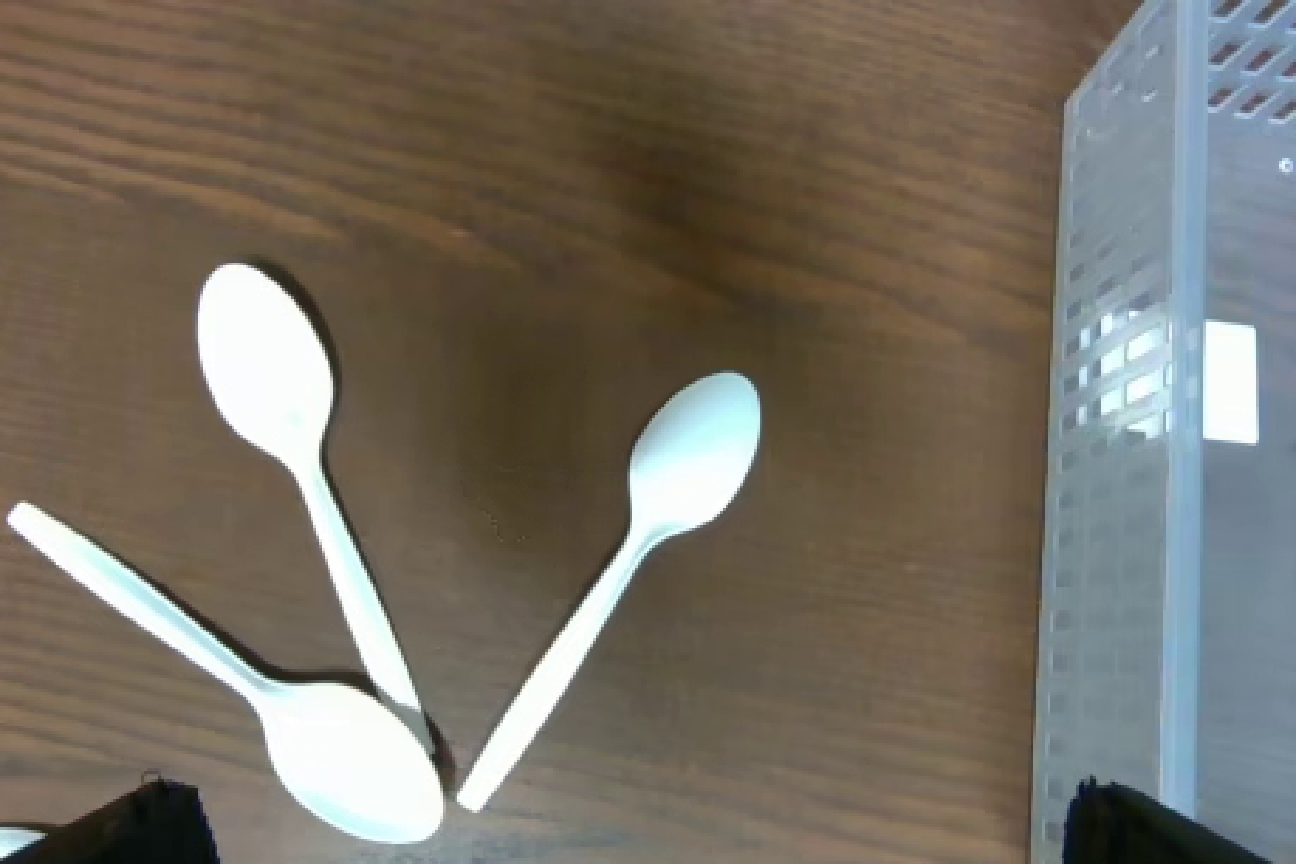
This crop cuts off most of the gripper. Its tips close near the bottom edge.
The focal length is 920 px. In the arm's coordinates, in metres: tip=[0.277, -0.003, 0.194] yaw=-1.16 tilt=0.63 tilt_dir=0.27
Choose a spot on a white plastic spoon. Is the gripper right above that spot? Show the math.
White plastic spoon: at (698, 439)
Spot straight below the gripper: (557, 718)
Gap right in the picture ≈ 0.046 m
Gap up in the picture ≈ 0.092 m
Picture right, in the arm's axes = (cos(yaw), sin(yaw)) = (cos(-1.16), sin(-1.16)) = (0.399, -0.917)
Picture up, in the arm's axes = (-sin(yaw), cos(yaw)) = (0.917, 0.399)
Move = gap right × picture right + gap up × picture up = 0.046 × (0.399, -0.917) + 0.092 × (0.917, 0.399) = (0.103, -0.005) m
Target = tip + move = (0.277, -0.003) + (0.103, -0.005) = (0.380, -0.008) m
Length of the move = √(0.103² + (-0.005)²) = 0.103 m
Lined up (within 0.02 m)? 0.103 ≥ 0.02, so no
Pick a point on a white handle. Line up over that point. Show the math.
White handle: at (108, 580)
Spot straight below the gripper: (557, 718)
Gap right in the picture ≈ -0.143 m
Gap up in the picture ≈ 0.042 m
Picture right, in the arm's axes = (cos(yaw), sin(yaw)) = (cos(-1.16), sin(-1.16)) = (0.399, -0.917)
Picture up, in the arm's axes = (-sin(yaw), cos(yaw)) = (0.917, 0.399)
Move = gap right × picture right + gap up × picture up = -0.143 × (0.399, -0.917) + 0.042 × (0.917, 0.399) = (-0.019, 0.148) m
Target = tip + move = (0.277, -0.003) + (-0.019, 0.148) = (0.258, 0.145) m
Length of the move = √((-0.019)² + 0.148²) = 0.149 m
Already lined up (within 0.02 m)? 0.149 ≥ 0.02, so no
